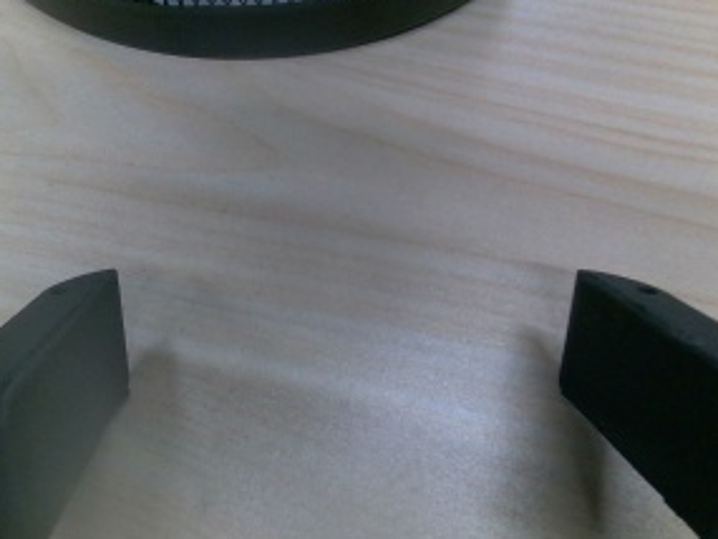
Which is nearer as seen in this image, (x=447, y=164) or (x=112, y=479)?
(x=112, y=479)

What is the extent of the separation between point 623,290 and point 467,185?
0.171ft

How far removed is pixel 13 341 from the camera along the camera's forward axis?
6.1 centimetres

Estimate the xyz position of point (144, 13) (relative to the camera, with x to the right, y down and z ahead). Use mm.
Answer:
(-52, -62, 126)

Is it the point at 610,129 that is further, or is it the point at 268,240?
the point at 610,129

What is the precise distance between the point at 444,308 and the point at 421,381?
1.6 cm

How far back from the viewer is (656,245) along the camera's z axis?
125 millimetres

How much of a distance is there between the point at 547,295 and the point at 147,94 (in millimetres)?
104

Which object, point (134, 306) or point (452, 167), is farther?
point (452, 167)

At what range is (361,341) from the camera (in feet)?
0.350

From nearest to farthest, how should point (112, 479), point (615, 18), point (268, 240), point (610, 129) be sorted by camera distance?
point (112, 479) < point (268, 240) < point (610, 129) < point (615, 18)

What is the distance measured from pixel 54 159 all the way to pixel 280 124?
0.054m

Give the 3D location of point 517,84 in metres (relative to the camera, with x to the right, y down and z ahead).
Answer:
(0.040, -0.047, 0.144)

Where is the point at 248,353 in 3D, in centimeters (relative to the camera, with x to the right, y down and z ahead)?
(-2.1, 1.6, 10.3)

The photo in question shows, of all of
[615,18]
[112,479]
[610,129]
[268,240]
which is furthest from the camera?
[615,18]

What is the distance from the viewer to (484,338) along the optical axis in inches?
4.33

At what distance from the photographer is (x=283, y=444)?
9.6 cm

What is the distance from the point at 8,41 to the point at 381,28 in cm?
9.9

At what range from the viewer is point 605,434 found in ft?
0.274

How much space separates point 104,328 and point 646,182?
0.121 metres

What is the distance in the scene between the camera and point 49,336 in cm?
6.3

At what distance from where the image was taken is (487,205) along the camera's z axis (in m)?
0.125

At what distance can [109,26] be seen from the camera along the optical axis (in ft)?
0.431
